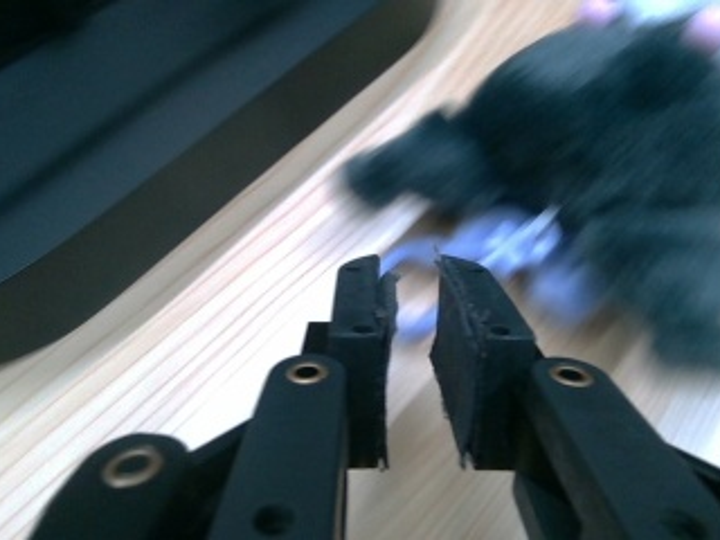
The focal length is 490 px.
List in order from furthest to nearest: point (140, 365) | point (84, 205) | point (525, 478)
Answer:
point (84, 205)
point (140, 365)
point (525, 478)

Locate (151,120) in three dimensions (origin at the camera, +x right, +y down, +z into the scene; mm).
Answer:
(-83, -59, 194)

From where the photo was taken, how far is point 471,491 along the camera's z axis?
0.114 metres

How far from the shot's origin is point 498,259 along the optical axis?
12.3 cm

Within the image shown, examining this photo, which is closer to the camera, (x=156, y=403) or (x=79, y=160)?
(x=156, y=403)

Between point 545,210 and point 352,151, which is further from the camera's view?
point 352,151

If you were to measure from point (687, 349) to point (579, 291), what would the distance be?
0.030 m

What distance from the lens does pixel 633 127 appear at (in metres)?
0.118

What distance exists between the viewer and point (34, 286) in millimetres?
133

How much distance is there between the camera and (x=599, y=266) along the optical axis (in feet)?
0.406

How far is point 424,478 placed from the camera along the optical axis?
0.383 feet

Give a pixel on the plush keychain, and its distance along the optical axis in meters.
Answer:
(606,145), 0.119 meters

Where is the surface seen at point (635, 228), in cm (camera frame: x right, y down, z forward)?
(6.7, -1.0, 11.8)

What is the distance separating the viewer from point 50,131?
0.643 feet

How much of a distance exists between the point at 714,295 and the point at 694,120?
0.042 meters

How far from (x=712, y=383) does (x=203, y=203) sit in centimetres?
15.3

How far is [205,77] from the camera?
8.07 inches

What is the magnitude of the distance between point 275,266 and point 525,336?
96mm
